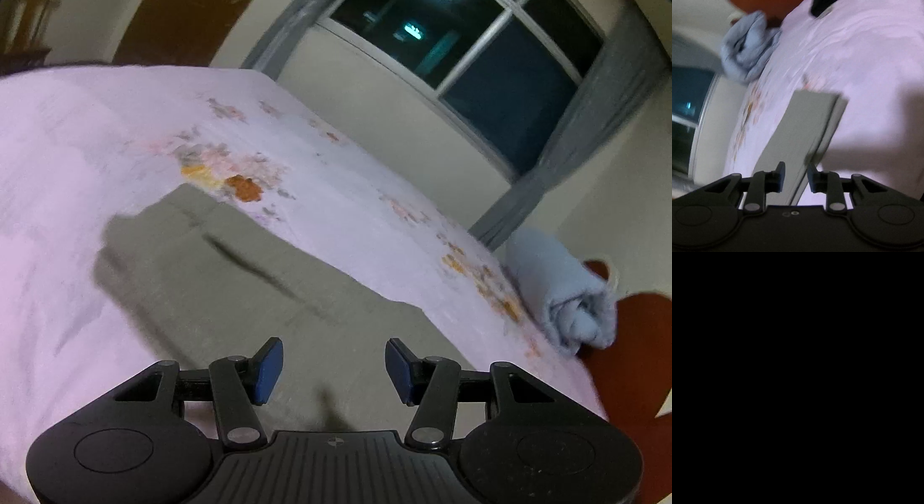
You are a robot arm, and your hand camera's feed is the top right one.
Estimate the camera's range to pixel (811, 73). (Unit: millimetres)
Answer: approximately 290 millimetres
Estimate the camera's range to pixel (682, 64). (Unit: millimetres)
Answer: approximately 1220 millimetres
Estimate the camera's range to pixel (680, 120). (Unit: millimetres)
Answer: approximately 1457 millimetres
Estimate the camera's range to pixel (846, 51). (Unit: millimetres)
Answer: approximately 213 millimetres
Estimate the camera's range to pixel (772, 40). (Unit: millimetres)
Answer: approximately 832 millimetres
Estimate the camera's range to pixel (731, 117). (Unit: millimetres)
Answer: approximately 1726 millimetres
